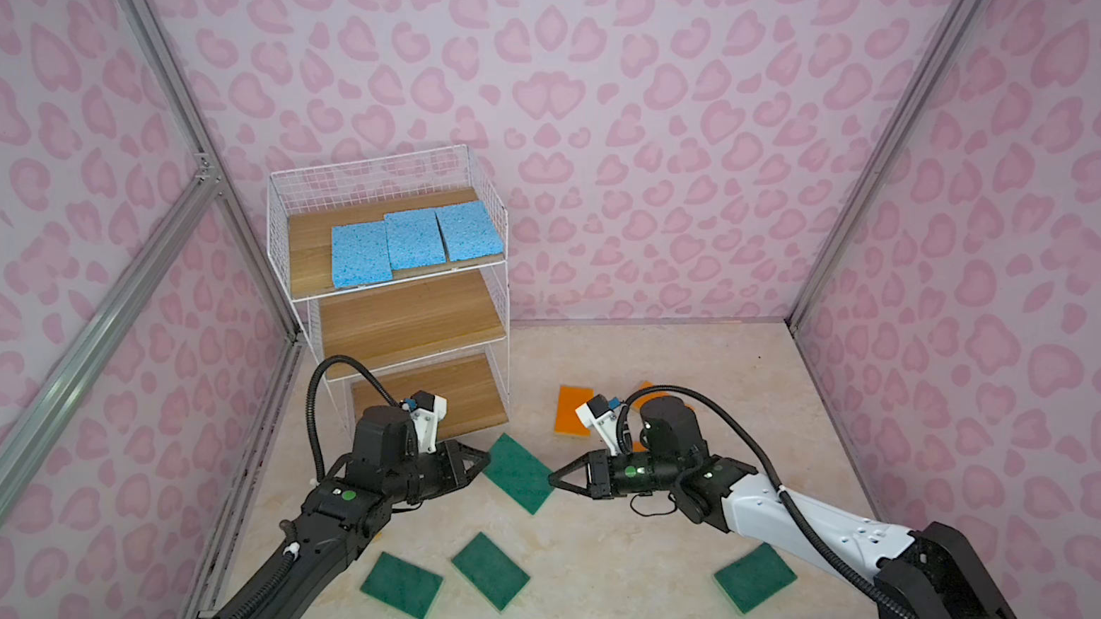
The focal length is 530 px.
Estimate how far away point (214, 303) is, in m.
0.990
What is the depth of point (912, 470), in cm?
92.4
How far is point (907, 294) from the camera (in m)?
0.936
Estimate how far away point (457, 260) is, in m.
0.735
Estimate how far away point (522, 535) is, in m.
0.903
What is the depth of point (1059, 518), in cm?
68.2
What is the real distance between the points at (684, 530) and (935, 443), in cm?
43.7
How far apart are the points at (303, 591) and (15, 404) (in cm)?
41.7
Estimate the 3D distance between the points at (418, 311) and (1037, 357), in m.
0.900
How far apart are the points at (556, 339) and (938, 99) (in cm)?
77.6
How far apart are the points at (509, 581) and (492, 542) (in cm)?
7.2
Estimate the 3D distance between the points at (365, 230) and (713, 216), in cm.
69.1
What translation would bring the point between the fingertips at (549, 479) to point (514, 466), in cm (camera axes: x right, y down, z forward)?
-5.3, -1.8, 0.7
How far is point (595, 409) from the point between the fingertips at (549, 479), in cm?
12.4
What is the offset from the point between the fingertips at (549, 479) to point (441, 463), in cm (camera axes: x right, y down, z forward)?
-15.0, -3.7, -7.5
